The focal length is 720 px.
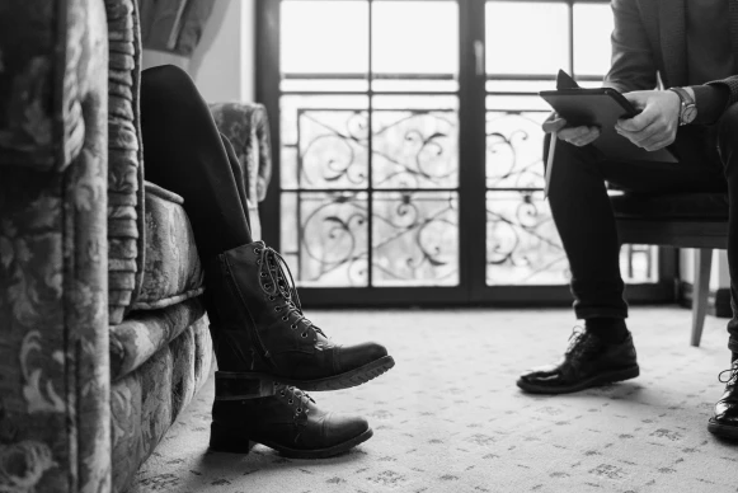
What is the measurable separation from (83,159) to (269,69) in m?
2.34

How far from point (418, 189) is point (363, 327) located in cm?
77

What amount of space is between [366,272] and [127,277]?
2.23 metres

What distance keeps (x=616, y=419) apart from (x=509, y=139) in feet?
6.16

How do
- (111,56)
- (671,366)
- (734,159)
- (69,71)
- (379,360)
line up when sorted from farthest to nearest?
(671,366) > (734,159) > (379,360) > (111,56) > (69,71)

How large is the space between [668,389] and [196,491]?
38.2 inches

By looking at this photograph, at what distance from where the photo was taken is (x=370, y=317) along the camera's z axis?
2618 mm

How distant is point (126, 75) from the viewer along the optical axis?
27.1 inches

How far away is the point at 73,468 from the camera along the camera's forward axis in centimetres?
60

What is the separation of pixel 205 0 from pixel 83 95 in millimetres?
2059

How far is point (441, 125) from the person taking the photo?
2915mm

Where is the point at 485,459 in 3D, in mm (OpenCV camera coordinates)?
(163, 296, 1004)

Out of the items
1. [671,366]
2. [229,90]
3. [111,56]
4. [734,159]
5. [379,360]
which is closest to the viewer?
[111,56]

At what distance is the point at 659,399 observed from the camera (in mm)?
1343

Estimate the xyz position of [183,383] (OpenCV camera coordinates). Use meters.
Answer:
(-0.25, 0.19, 1.00)

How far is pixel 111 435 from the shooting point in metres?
0.69

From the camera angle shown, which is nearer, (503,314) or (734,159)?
(734,159)

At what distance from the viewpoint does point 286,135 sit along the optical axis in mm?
2884

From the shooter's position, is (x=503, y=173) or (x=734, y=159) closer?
(x=734, y=159)

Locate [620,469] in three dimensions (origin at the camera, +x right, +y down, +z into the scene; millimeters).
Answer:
(334, 296, 953)

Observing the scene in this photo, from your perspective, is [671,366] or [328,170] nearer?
[671,366]

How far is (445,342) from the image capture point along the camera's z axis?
6.80 ft

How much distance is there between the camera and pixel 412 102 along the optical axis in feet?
9.56
